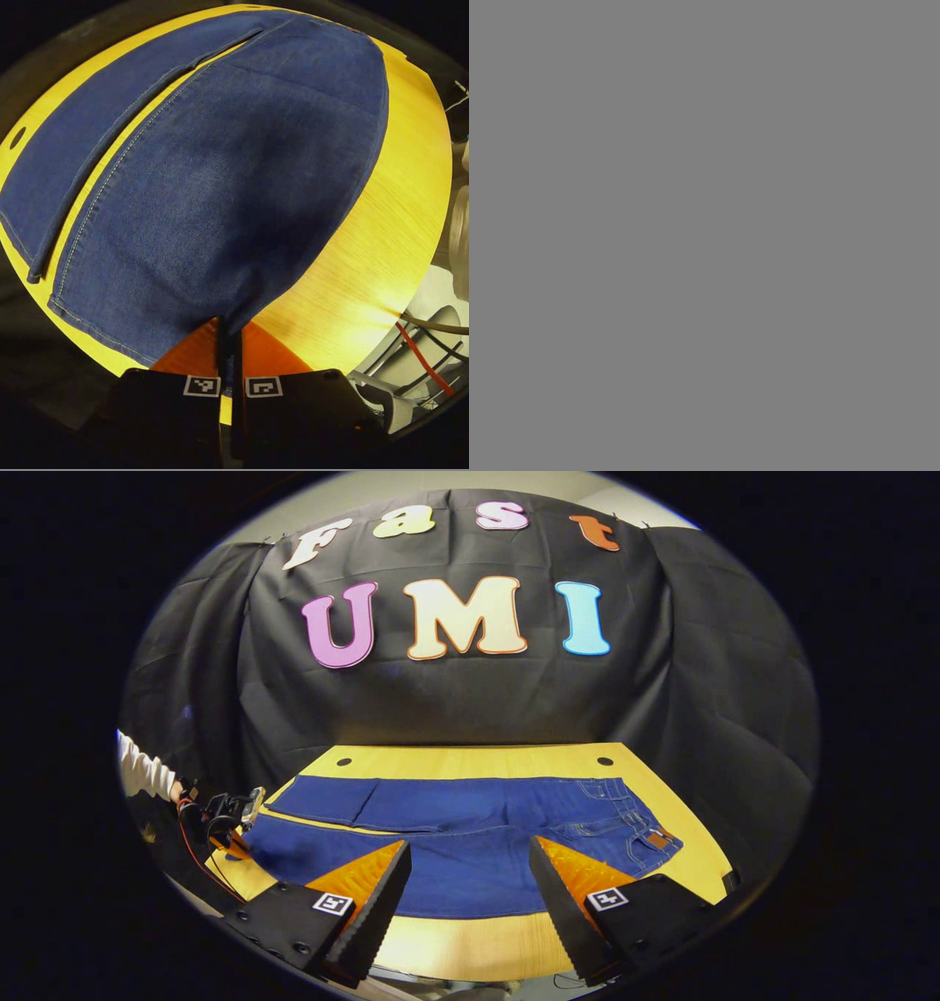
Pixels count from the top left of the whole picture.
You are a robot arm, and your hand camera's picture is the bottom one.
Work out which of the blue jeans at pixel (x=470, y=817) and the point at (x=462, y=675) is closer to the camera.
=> blue jeans at pixel (x=470, y=817)
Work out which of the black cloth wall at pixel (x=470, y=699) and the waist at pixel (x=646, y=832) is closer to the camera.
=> waist
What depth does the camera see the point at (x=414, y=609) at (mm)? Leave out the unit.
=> 554
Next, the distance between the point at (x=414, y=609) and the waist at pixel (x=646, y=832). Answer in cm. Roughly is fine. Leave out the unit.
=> 84
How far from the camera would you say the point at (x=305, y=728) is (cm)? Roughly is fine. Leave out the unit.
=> 70
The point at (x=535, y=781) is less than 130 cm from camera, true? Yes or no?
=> Yes.
